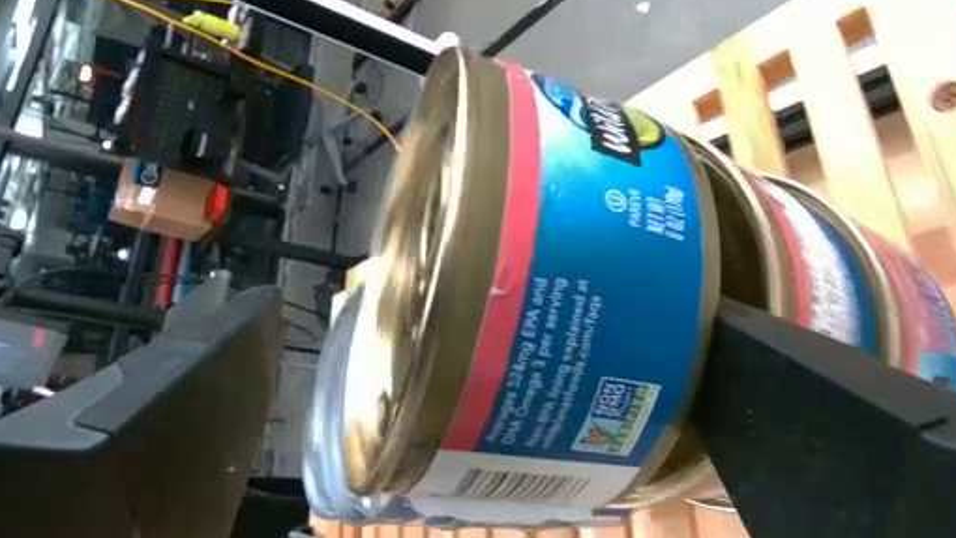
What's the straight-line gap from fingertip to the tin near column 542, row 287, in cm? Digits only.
2.6
